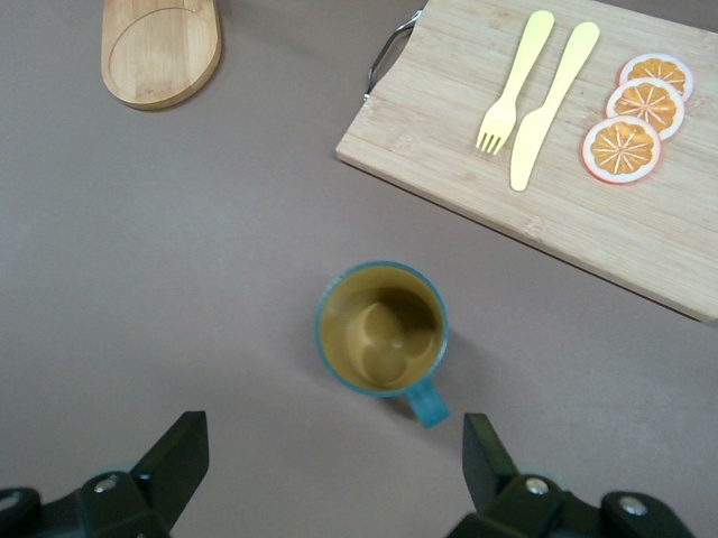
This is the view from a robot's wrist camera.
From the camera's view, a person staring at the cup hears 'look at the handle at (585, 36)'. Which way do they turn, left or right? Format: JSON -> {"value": "right"}
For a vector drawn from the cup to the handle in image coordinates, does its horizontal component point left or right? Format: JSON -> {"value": "right"}
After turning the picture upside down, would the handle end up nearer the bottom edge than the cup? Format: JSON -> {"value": "yes"}
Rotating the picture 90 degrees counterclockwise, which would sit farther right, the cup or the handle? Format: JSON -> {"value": "the cup"}
